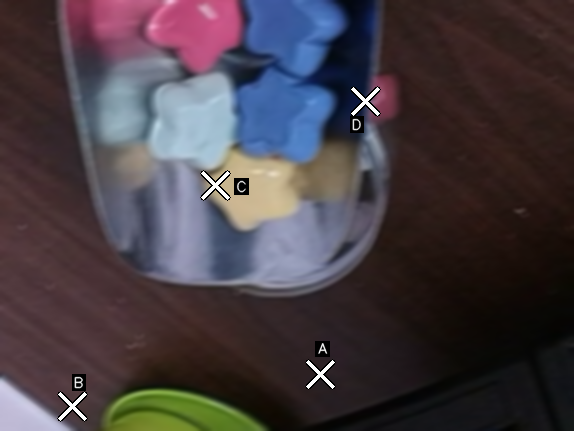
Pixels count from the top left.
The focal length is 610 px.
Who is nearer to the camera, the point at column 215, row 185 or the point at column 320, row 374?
The point at column 215, row 185.
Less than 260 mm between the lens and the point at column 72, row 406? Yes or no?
No.
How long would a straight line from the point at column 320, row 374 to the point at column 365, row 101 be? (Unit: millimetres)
286 mm.
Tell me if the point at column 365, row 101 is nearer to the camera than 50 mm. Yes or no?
No.
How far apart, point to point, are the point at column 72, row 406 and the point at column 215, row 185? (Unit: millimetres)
396 mm.
